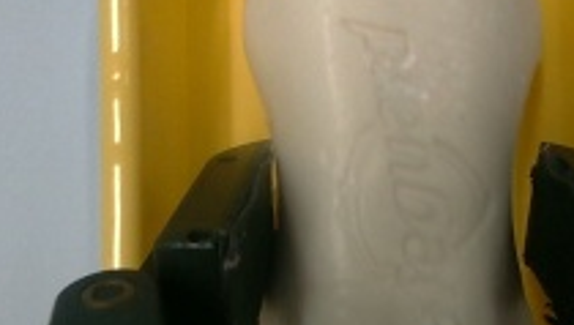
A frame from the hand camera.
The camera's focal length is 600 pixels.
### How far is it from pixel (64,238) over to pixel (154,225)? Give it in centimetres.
3.9 centimetres

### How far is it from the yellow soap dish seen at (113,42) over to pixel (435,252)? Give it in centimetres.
6.2 centimetres

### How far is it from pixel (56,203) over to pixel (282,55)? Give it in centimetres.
7.7 centimetres

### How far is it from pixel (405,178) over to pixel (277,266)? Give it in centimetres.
2.3 centimetres

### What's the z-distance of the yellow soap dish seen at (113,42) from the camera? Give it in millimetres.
100 millimetres

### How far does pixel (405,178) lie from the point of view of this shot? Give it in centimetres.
7.4 centimetres

